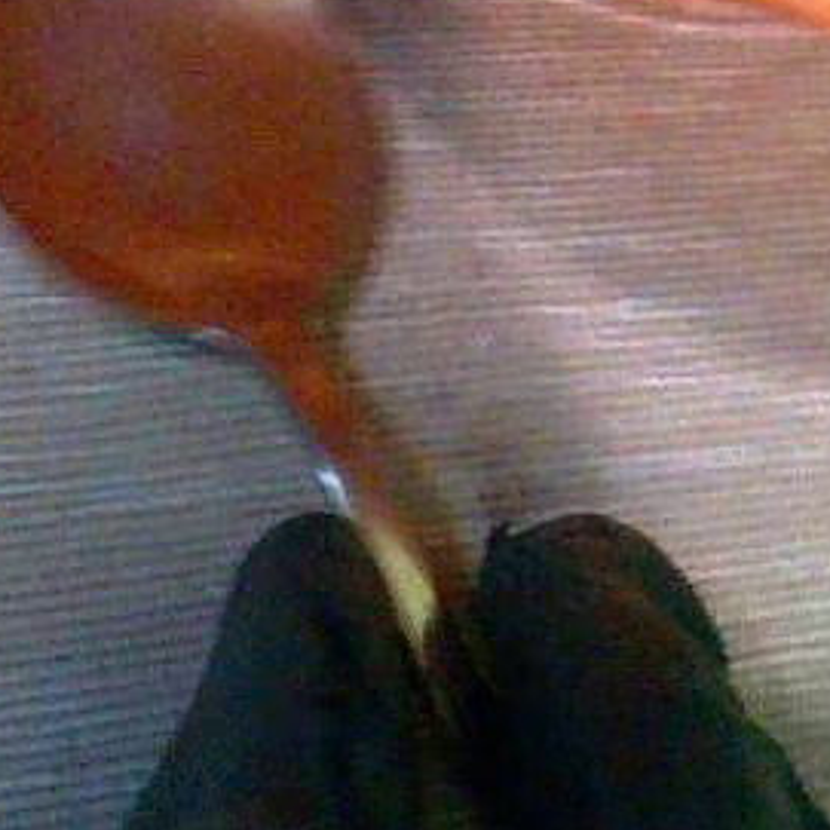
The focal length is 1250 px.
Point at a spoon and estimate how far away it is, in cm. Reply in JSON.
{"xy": [160, 81], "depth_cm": 10.7}
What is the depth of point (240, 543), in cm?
9.8
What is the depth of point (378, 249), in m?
0.108
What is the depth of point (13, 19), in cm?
10.9
